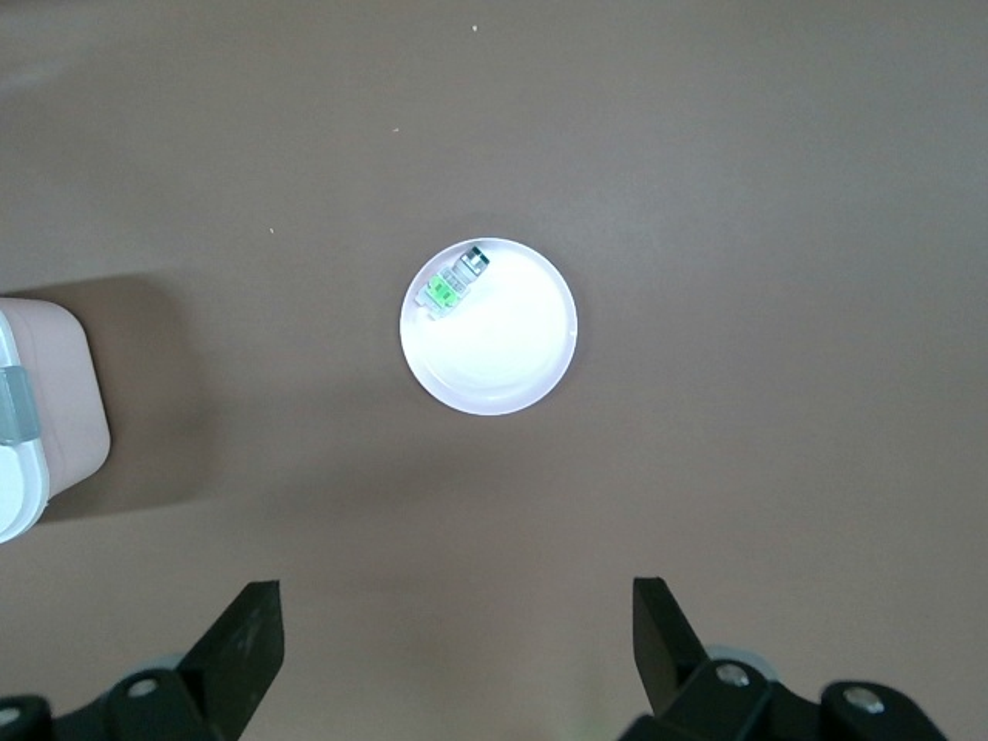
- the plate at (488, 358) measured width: 18.5 centimeters
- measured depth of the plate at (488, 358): 64.3 centimeters
